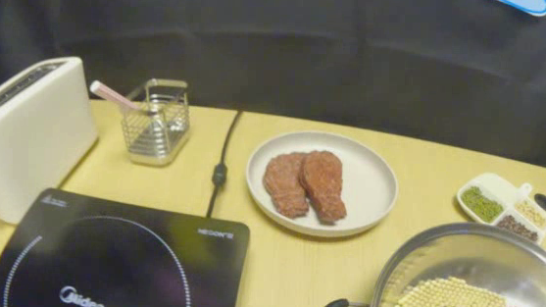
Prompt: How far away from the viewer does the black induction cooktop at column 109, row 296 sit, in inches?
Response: 9.2 in

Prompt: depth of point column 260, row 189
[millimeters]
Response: 442 mm

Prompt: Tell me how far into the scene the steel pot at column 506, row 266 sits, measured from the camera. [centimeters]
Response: 28.3 cm

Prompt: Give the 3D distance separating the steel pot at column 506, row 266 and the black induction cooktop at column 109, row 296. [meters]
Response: 0.449 m

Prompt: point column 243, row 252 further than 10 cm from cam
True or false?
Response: true

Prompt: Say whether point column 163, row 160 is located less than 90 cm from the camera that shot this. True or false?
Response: true

